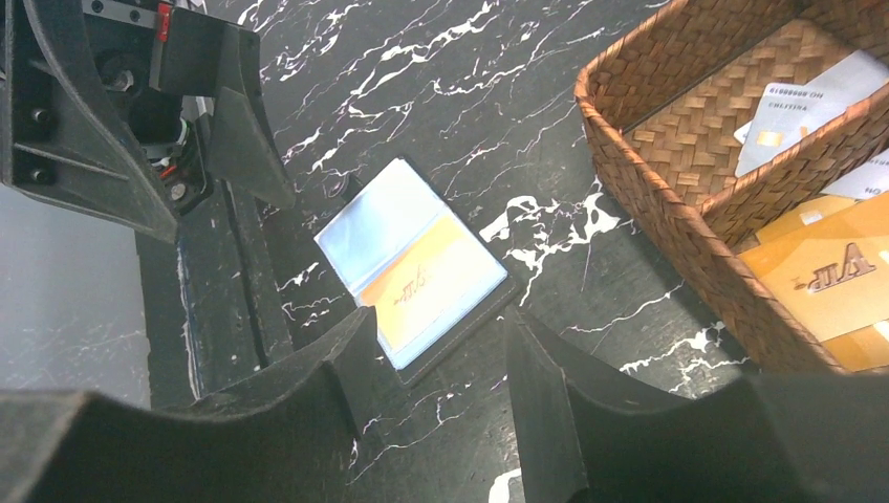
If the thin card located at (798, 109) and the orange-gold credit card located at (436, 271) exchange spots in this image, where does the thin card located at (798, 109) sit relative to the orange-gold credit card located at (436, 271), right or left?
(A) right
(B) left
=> B
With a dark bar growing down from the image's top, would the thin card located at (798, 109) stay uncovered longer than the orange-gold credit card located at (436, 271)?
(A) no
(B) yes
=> A
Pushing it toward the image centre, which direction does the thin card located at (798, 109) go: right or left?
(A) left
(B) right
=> A
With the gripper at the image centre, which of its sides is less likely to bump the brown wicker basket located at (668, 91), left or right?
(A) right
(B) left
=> B
